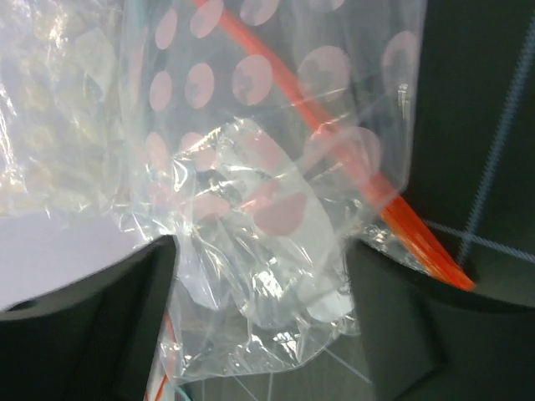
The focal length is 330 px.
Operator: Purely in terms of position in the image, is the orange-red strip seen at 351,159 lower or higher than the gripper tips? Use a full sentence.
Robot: In the image, the orange-red strip seen at 351,159 appears higher than the gripper tips.
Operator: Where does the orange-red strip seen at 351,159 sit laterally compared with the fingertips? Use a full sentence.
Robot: To line the gripper up with the orange-red strip seen at 351,159, it needs to move 4.6 cm to the right.
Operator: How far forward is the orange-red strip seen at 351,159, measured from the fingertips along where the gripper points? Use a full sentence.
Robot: Along the tool axis, the orange-red strip seen at 351,159 sits beyond the tool tip by 4.1 cm.
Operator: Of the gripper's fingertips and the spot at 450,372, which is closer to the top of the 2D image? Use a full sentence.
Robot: The gripper's fingertips are closer to the top edge than the spot at 450,372.
